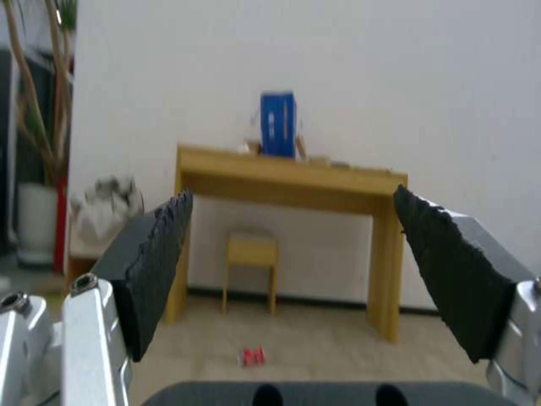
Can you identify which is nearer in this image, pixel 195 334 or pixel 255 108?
pixel 195 334

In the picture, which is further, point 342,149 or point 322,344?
point 342,149

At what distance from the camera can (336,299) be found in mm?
2101

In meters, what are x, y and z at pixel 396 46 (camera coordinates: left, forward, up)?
(-0.961, 2.079, 0.903)

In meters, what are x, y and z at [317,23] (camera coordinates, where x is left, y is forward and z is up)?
(-0.352, 2.044, 1.016)

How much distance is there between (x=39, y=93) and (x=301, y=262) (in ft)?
7.897

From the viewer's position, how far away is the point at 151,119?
79.42 inches

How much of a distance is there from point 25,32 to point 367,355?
3.106m

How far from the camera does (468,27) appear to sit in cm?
210.5

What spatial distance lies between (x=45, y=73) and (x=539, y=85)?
4007mm

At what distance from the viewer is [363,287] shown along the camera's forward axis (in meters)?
2.112

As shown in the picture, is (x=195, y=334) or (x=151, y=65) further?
(x=151, y=65)

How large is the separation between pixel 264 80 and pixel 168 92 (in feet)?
2.331

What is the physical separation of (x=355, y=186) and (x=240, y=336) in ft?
3.119

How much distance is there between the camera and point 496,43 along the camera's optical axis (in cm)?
212.0

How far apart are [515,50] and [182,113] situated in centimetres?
259.6

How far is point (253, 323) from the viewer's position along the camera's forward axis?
170.3cm

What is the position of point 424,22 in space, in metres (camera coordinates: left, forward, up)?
(-1.178, 2.086, 1.047)

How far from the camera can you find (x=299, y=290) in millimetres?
2085

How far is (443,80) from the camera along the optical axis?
2.106 metres

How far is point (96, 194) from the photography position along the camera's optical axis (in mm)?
1553
